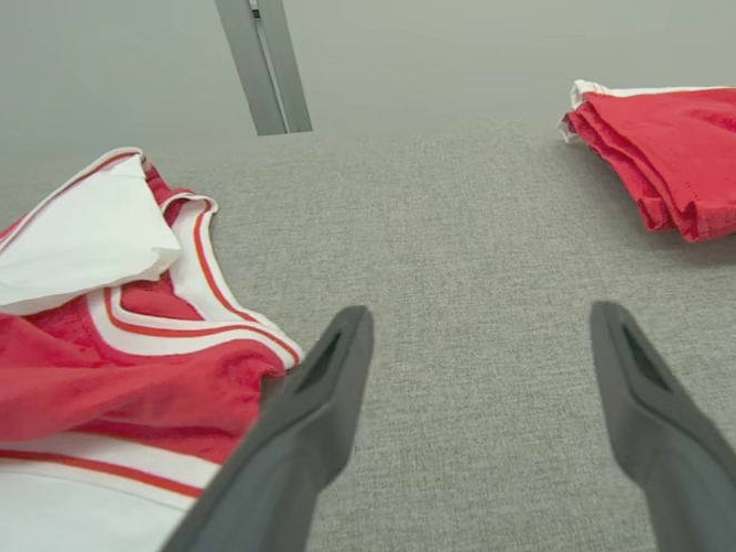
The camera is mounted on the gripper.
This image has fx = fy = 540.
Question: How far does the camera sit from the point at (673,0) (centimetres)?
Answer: 63.1

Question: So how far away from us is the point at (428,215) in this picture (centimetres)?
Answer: 30.8

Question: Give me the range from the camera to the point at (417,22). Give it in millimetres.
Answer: 678

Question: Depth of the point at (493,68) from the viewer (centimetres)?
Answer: 70.3

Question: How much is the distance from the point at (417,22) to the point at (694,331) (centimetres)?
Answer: 58.2

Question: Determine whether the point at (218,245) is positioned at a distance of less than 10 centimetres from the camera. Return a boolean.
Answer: false

